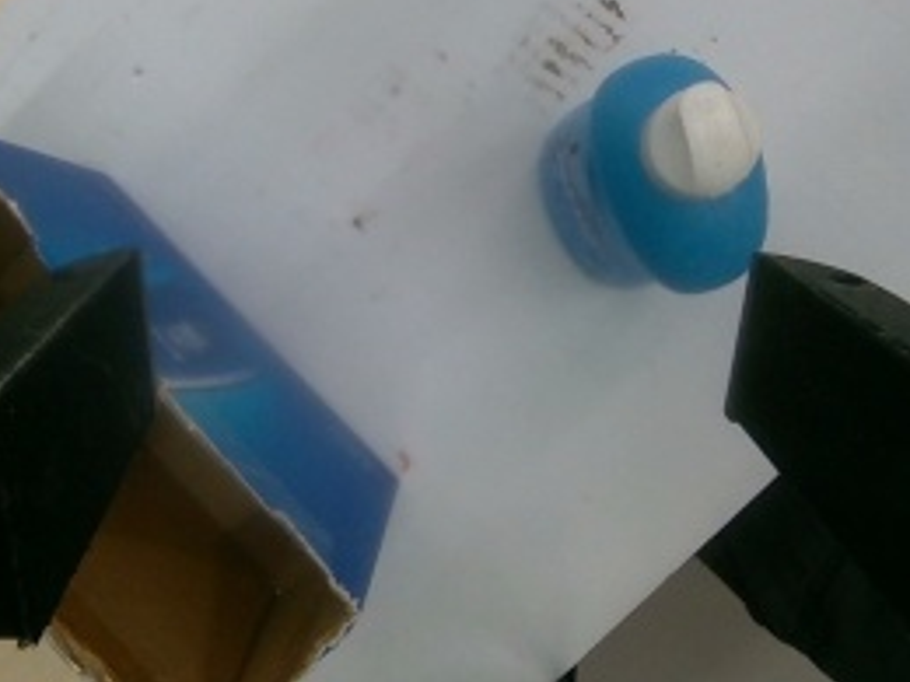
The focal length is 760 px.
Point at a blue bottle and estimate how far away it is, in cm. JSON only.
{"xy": [652, 162], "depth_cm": 22.9}
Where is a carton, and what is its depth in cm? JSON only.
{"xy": [215, 596], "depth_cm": 37.7}
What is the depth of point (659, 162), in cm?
22.7
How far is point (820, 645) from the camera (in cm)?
51.5
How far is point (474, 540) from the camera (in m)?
0.423
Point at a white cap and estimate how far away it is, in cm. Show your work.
Position in the image: (698, 145)
Edge pixels: (669, 102), (732, 186)
Apparent size = sqrt((732 - 669)^2 + (186 - 102)^2) = 105 px
Real size: about 3.1 cm
Distance from the camera = focal length * real size / apparent size = 760 * 3.1 / 105 = 22.4 cm
